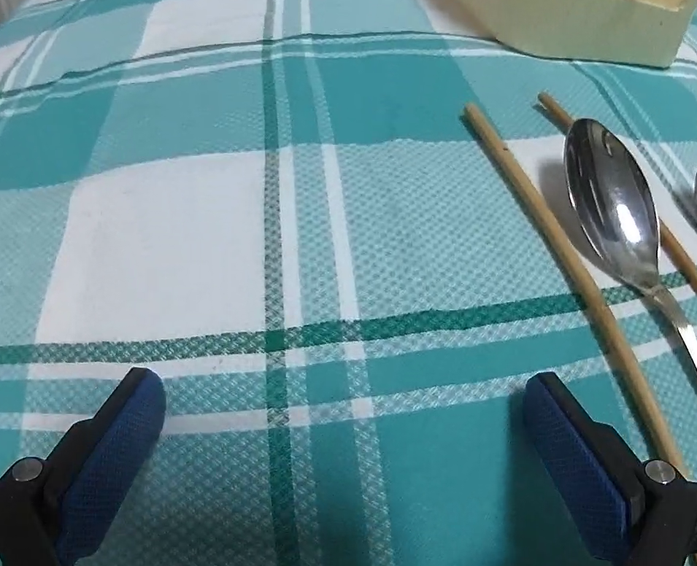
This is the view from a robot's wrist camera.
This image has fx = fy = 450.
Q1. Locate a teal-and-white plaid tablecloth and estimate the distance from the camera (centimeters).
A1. (198, 175), 15.6 cm

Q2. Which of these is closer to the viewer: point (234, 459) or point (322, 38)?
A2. point (234, 459)

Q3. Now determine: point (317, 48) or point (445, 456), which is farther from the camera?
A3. point (317, 48)

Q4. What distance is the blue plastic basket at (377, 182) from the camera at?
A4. not in this picture

